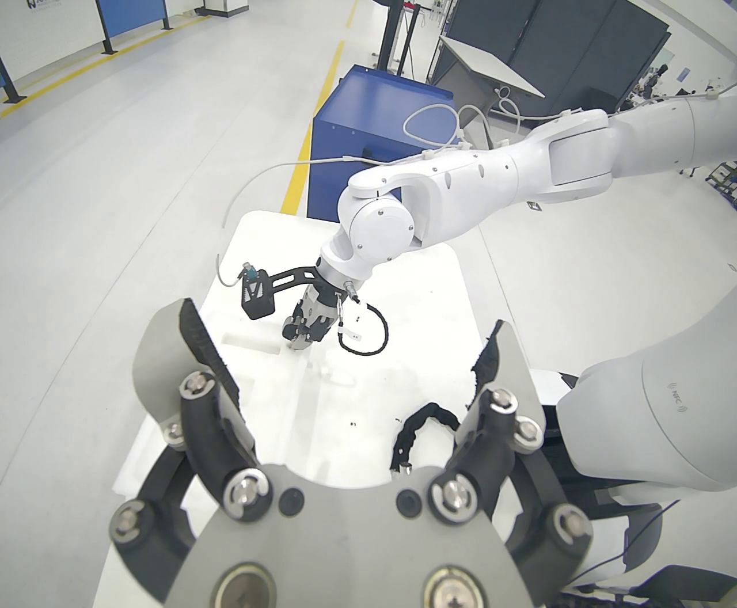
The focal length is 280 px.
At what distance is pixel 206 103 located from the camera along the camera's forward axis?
7.571 feet

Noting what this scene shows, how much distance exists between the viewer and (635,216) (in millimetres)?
2798

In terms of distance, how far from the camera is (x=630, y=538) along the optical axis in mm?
615

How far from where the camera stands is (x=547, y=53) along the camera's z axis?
2.946 metres

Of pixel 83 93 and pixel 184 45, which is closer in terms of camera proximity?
pixel 83 93

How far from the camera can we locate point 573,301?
5.877ft

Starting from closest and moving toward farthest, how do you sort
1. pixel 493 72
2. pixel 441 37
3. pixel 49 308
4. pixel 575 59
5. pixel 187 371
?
pixel 187 371 < pixel 49 308 < pixel 493 72 < pixel 441 37 < pixel 575 59

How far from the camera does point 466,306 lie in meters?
0.680

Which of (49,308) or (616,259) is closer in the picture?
(49,308)

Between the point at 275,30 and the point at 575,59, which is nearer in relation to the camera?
the point at 575,59

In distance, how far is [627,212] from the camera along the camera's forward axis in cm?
280.3

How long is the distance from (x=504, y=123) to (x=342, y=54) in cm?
246.6

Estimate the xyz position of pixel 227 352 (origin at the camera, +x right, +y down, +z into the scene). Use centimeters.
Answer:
(-21.4, 7.4, 46.9)

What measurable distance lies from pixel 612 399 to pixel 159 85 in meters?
3.709

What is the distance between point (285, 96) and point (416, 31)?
9.375 feet

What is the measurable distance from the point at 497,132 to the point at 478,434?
4377 millimetres

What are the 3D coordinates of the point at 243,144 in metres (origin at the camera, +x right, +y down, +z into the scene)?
(-0.822, -1.240, 2.032)

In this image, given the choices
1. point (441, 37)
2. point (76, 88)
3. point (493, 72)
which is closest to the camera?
point (493, 72)

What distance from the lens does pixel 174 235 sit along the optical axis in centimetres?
143.1

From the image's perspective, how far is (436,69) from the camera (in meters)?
3.146

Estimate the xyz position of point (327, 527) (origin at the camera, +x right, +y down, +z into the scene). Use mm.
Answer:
(-5, 44, 54)

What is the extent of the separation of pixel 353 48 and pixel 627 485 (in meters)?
5.563

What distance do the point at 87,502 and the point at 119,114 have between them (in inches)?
104.95
